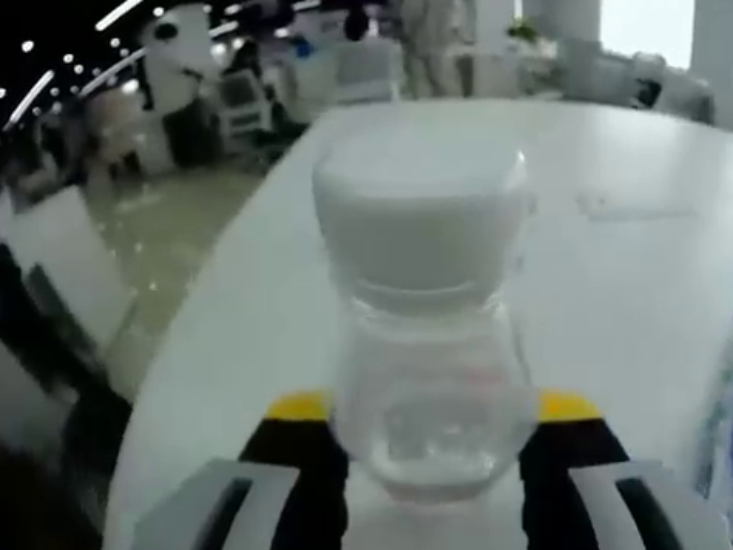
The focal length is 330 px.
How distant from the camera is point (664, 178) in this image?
1.139 ft

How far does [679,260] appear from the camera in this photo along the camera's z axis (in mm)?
223

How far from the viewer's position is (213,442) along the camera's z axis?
7.49 inches

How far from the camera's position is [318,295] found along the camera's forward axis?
0.281 metres

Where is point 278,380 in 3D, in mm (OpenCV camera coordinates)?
(-65, 75, 223)

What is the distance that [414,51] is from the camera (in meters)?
1.974

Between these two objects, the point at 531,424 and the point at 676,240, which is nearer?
the point at 531,424

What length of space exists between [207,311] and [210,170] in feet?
10.596

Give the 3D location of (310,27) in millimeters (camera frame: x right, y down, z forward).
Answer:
(-638, -2249, 2381)

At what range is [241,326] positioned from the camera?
269 mm

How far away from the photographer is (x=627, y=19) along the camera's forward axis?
1.895m

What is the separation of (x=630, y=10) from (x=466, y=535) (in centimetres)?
440.5

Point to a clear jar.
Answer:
(417,371)

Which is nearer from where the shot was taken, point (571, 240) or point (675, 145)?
point (571, 240)

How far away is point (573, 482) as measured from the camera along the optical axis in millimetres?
51

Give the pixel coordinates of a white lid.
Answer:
(417, 220)

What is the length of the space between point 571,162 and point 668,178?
18.7 centimetres

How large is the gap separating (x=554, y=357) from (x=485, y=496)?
10.8cm

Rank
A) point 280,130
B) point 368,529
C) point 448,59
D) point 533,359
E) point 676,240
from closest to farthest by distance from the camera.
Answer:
point 368,529 → point 533,359 → point 676,240 → point 448,59 → point 280,130
